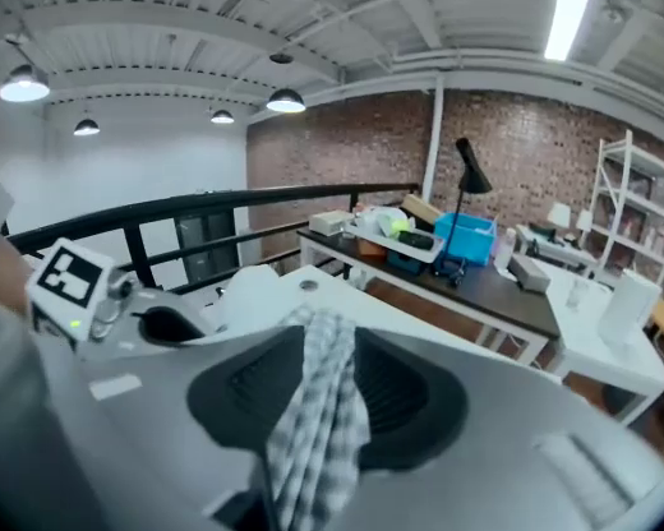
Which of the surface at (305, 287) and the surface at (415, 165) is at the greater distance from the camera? The surface at (415, 165).
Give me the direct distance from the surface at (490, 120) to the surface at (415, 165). 1.19 meters.
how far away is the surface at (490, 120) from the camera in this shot 1.55 meters.
